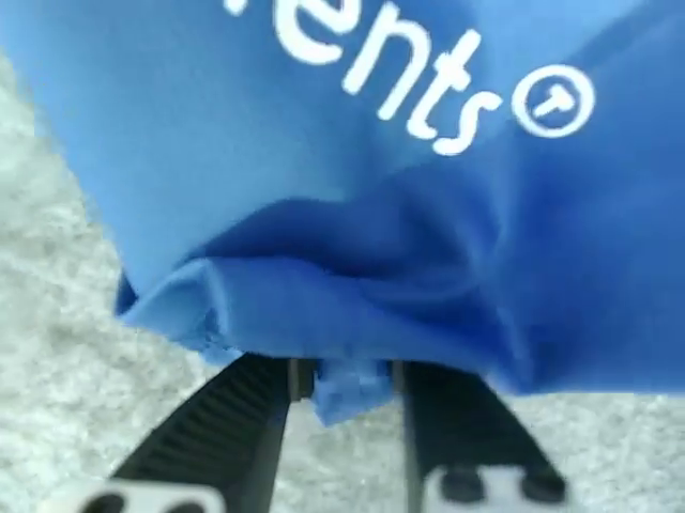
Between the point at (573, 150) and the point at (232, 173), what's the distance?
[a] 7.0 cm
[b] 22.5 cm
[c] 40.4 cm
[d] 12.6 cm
[a] 7.0 cm
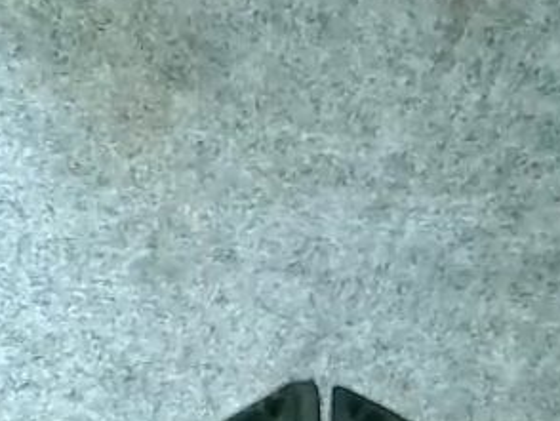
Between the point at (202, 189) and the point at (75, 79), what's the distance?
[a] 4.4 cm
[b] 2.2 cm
[a] 4.4 cm
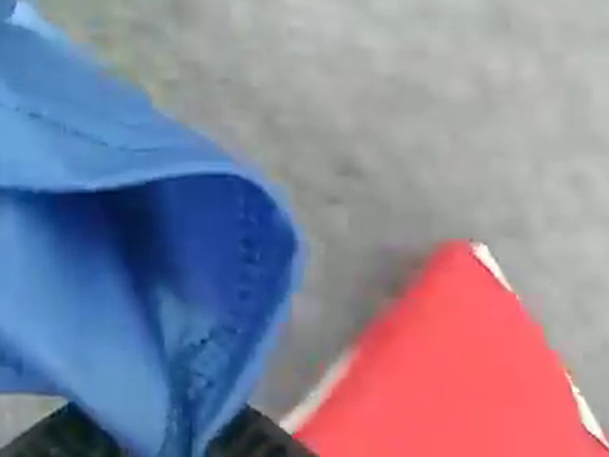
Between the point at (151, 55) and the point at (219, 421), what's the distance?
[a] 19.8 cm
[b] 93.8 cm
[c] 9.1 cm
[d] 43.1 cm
[a] 19.8 cm
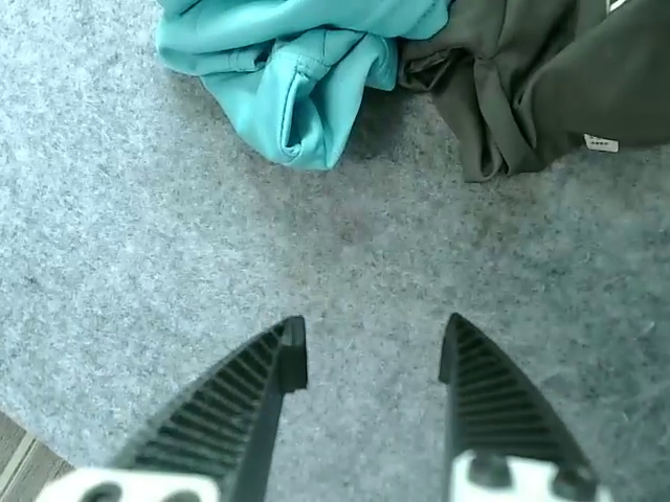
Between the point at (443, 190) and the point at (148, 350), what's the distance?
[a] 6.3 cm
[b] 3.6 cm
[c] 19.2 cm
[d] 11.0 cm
[c] 19.2 cm
